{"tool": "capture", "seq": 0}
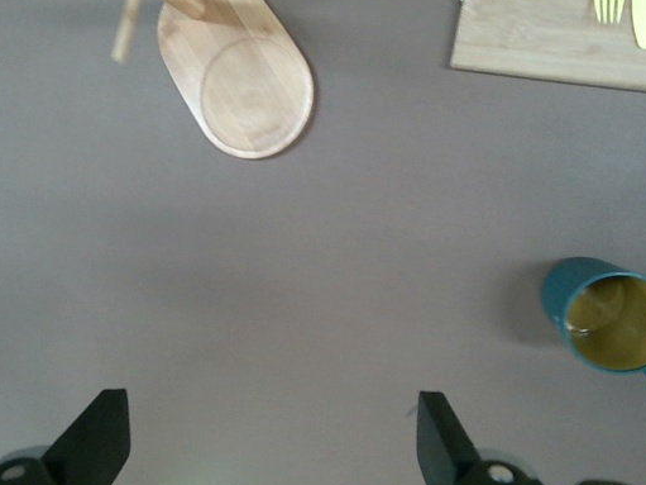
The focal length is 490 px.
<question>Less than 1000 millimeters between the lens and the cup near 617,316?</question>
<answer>Yes.</answer>
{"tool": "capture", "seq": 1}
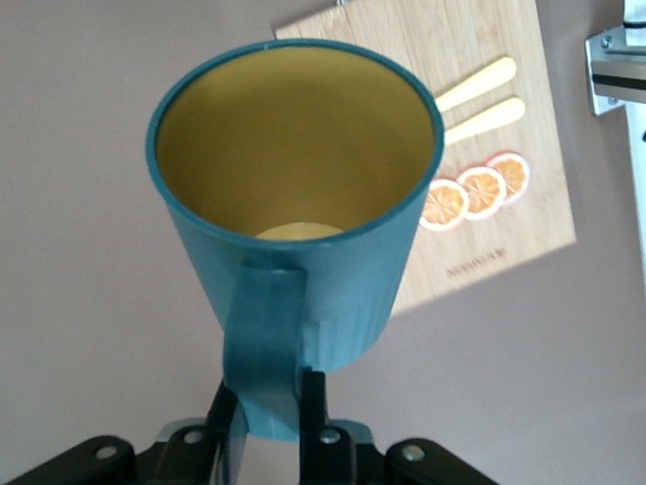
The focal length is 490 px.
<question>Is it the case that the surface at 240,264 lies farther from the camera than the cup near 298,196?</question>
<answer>No.</answer>
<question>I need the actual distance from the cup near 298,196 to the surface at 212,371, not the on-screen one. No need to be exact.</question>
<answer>425 millimeters.</answer>
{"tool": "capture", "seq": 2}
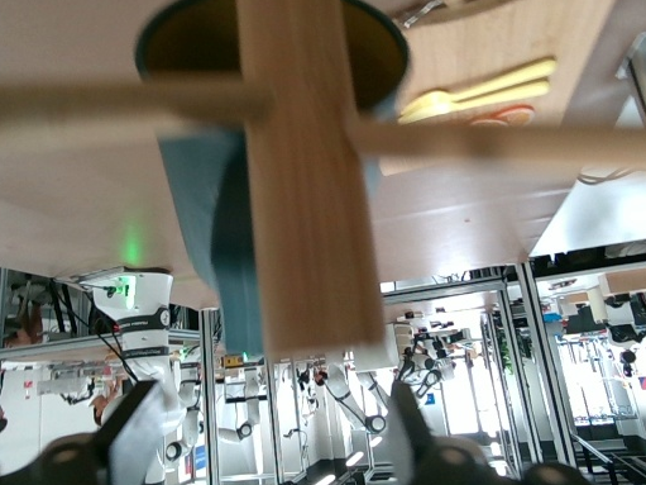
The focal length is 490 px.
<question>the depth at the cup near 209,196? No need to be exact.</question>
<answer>124 millimeters.</answer>
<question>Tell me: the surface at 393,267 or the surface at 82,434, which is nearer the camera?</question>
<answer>The surface at 82,434.</answer>
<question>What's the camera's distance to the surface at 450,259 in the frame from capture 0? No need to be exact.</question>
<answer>509 millimeters.</answer>
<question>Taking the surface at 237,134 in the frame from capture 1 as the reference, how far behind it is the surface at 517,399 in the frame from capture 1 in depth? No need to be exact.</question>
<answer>500 millimeters.</answer>
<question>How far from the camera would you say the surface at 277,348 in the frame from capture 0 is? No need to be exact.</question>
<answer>563 millimeters.</answer>
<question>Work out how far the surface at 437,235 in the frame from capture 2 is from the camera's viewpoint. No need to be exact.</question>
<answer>1193 millimeters.</answer>
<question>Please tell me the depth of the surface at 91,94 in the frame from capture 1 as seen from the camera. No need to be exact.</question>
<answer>442 millimeters.</answer>
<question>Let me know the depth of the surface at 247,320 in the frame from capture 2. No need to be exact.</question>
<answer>146 millimeters.</answer>
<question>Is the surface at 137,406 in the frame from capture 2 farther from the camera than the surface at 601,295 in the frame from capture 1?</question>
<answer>No.</answer>
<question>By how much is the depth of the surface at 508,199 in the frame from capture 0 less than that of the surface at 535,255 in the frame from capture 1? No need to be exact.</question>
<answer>81 millimeters.</answer>
